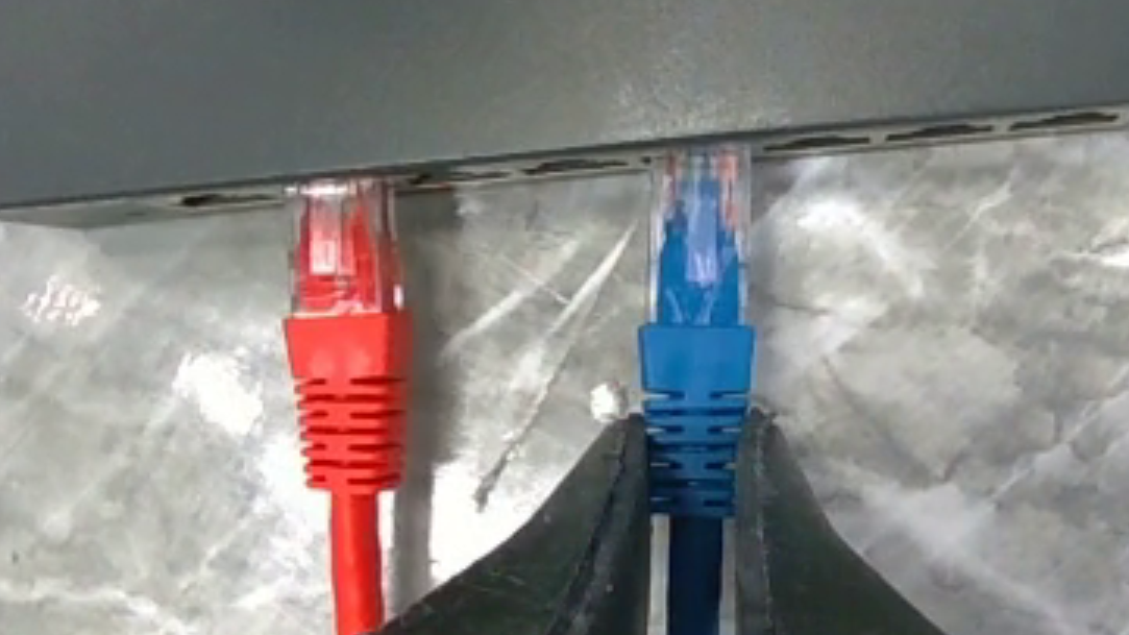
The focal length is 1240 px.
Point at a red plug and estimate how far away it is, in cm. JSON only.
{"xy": [348, 314], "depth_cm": 14.8}
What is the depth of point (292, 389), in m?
0.164
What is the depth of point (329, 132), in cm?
13.9
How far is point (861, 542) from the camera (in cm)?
15.8
